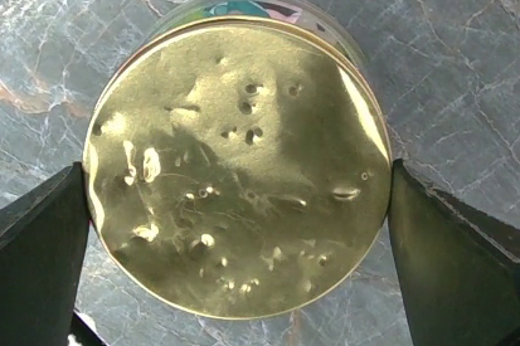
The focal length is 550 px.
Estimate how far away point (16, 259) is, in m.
0.098
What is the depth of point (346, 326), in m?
0.242
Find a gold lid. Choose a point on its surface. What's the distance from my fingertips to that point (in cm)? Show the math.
Where the fingertips would meet: at (240, 177), depth ~ 15.0 cm
Gold lid: at (236, 159), depth ~ 14.2 cm
Forward = object depth - fingertip depth = 14.2 - 15.0 = -0.8 cm
Right of the fingertips ~ -0.1 cm
Down from the fingertips ~ -0.6 cm
Straight-line distance = sqrt(forward**2 + right**2 + down**2) = sqrt((-0.8)**2 + (-0.1)**2 + (-0.6)**2) = 1.0 cm
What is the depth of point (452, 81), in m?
0.220
